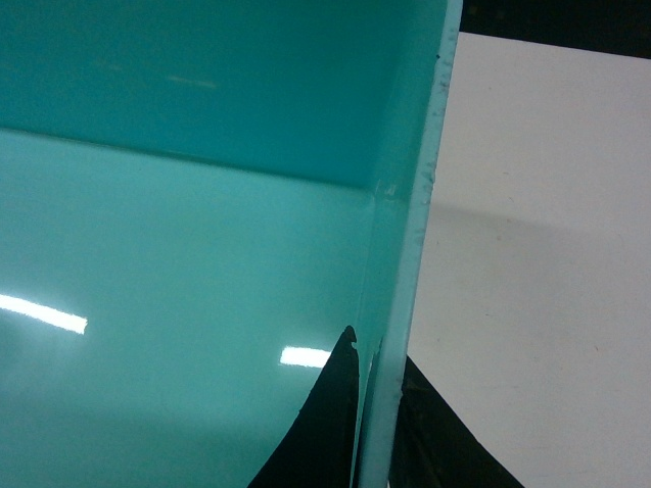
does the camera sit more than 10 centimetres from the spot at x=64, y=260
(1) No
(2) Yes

(2) Yes

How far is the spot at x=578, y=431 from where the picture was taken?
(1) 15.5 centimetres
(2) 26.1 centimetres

(1) 15.5 centimetres

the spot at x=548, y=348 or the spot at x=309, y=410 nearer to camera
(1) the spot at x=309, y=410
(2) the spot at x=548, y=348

(1) the spot at x=309, y=410

